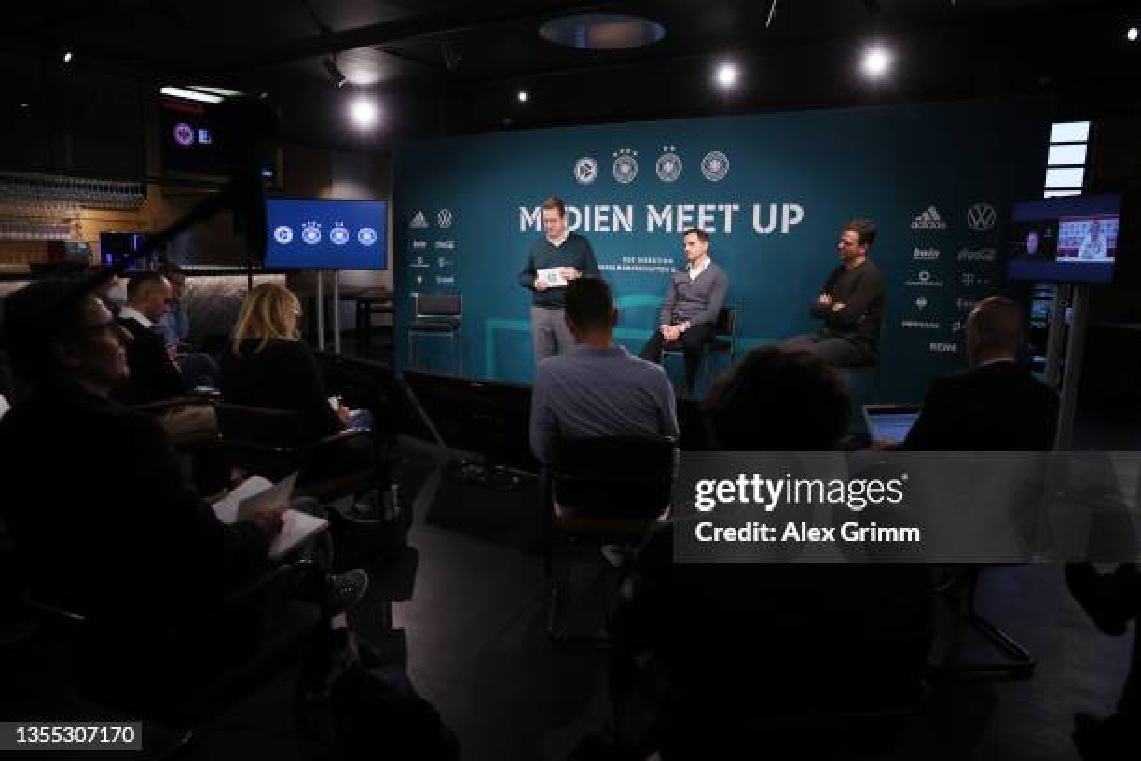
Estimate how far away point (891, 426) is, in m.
2.807
